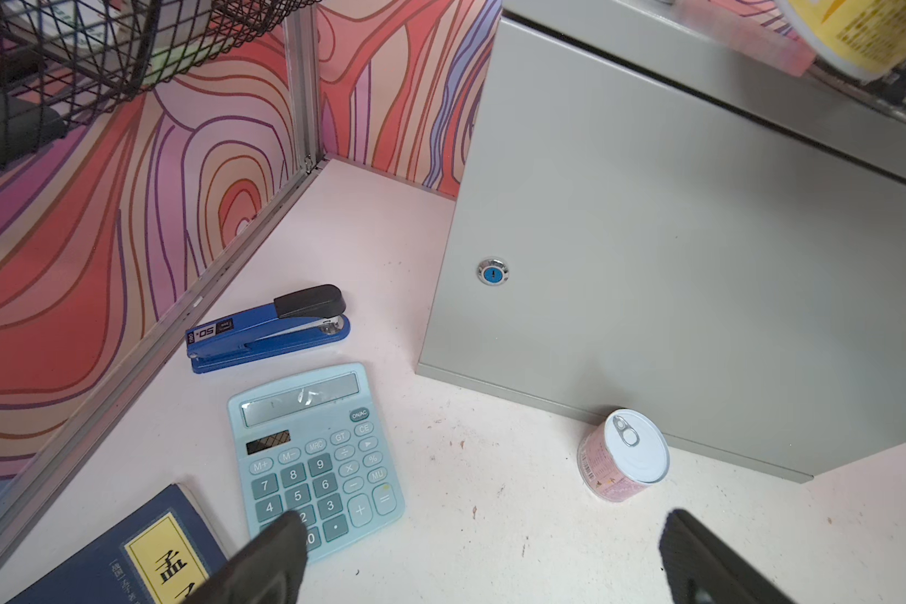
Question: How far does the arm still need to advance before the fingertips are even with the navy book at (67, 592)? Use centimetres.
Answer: It's 8.7 centimetres.

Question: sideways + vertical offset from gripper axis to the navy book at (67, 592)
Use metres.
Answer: The in-plane displacement from the gripper axis to the navy book at (67, 592) amounts to 0.278 metres to the left and 0.174 metres down.

